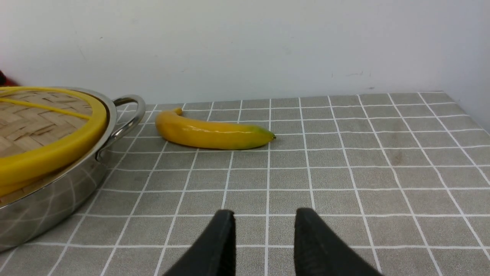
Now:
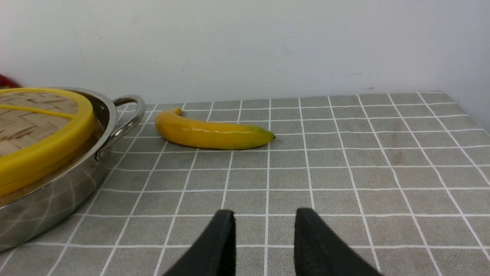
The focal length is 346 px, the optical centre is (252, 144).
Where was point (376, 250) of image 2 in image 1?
[376, 250]
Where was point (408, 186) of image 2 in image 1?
[408, 186]
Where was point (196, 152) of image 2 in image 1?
[196, 152]
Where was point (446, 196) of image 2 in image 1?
[447, 196]
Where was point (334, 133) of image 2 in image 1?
[334, 133]
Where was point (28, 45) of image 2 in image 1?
[28, 44]
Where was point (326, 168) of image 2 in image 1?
[327, 168]
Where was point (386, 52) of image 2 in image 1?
[387, 52]
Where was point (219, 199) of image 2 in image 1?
[219, 199]
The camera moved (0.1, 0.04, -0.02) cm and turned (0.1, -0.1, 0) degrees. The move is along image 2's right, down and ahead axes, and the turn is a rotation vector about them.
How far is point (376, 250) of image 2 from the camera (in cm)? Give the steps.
Same point in image 1: (376, 250)
Lens distortion: small
Corrected for the turn = (376, 250) rotated by (-0.1, 0.1, 0) degrees = (377, 251)
Disparity in x = 377 − 376 = 1 px, too small to triangulate
Estimated depth ≈ 30.5 cm
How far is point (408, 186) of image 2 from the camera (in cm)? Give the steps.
Same point in image 1: (408, 186)
Lens distortion: small
Corrected for the turn = (408, 186) rotated by (-0.1, 0.1, 0) degrees = (409, 187)
Disparity in x = 409 − 408 = 1 px, too small to triangulate
Estimated depth ≈ 37.6 cm
